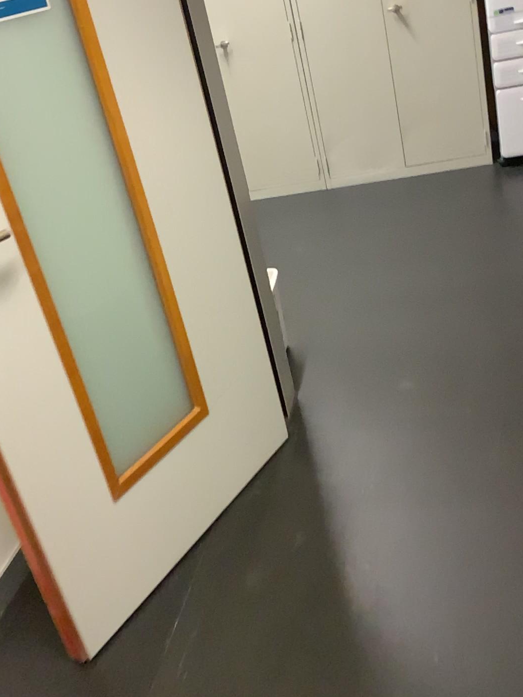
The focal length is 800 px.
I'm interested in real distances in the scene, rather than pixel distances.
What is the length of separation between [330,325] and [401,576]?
4.66 ft

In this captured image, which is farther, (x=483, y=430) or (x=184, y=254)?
(x=483, y=430)

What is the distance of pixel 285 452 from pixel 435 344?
2.45 feet

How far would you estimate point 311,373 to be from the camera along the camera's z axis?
2.87 m

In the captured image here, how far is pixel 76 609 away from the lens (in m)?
1.88

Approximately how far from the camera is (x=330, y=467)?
2.35 metres

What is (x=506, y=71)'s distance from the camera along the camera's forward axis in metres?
4.19

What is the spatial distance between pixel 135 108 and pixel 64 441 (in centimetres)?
78

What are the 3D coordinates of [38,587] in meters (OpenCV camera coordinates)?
(-0.50, 0.53, 1.84)

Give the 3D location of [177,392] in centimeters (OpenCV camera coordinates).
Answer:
(-22, 12, 211)

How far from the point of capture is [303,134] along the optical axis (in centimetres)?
470

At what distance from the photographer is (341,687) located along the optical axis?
168 cm

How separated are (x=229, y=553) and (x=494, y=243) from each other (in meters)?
2.07

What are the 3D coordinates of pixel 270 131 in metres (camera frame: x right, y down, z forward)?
(0.05, -1.31, 4.72)

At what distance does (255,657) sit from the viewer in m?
1.80

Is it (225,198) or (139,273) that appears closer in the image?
(139,273)

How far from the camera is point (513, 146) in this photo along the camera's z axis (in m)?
4.36

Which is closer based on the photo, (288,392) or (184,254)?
(184,254)

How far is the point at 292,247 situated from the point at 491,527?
2306 millimetres

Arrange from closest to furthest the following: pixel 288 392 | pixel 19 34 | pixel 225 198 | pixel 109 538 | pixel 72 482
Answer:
pixel 19 34 → pixel 72 482 → pixel 109 538 → pixel 225 198 → pixel 288 392

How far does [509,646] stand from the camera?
5.48ft

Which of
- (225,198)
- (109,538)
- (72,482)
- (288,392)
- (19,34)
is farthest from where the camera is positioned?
(288,392)

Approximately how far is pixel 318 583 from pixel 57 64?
1334 mm
